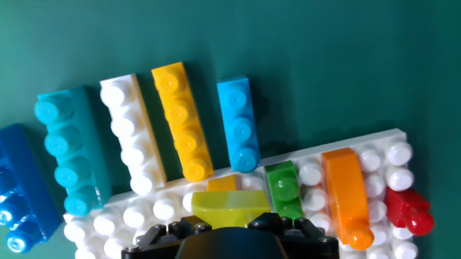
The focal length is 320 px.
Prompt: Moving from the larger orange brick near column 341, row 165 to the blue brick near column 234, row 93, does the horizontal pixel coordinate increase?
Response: no

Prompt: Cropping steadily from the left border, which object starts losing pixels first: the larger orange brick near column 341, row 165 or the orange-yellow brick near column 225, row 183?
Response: the orange-yellow brick

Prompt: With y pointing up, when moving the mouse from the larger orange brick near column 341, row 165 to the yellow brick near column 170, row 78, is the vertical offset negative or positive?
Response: positive

